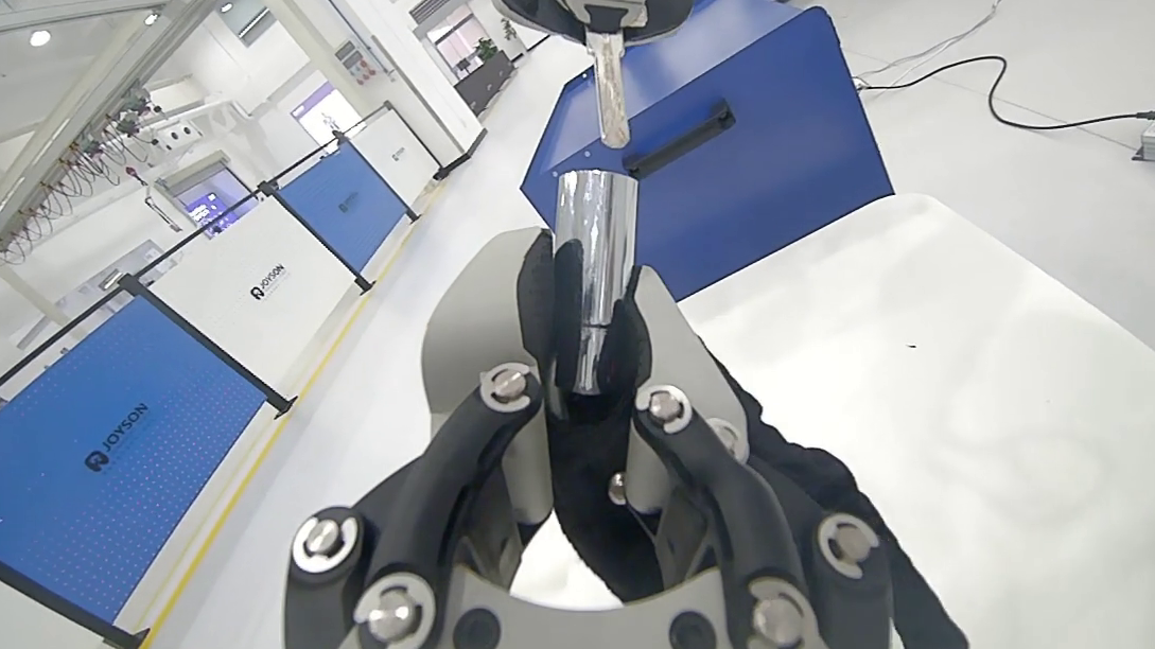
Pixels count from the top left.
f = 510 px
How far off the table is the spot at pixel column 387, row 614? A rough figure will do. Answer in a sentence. The spot at pixel column 387, row 614 is 322 millimeters above the table.
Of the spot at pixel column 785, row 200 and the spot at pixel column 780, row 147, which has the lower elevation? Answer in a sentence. The one that's lower is the spot at pixel column 785, row 200.
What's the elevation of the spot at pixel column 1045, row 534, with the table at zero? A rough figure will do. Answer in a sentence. Relative to the table, the height of the spot at pixel column 1045, row 534 is 0 millimeters.
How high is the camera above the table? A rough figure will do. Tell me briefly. The camera is 360 millimeters above the table.
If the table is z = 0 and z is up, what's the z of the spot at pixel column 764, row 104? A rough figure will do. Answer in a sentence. Relative to the table, the height of the spot at pixel column 764, row 104 is 150 millimeters.
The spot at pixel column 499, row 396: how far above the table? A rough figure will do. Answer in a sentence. Measured up from the table, the spot at pixel column 499, row 396 is at 320 millimeters.
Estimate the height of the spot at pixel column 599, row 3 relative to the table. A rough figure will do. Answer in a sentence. The spot at pixel column 599, row 3 is 356 millimeters above the table.
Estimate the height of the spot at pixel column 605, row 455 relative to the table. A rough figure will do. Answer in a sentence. Measured up from the table, the spot at pixel column 605, row 455 is at 284 millimeters.
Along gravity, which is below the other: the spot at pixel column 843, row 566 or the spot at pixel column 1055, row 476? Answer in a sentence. Of the spot at pixel column 843, row 566 and the spot at pixel column 1055, row 476, the spot at pixel column 1055, row 476 is lower.
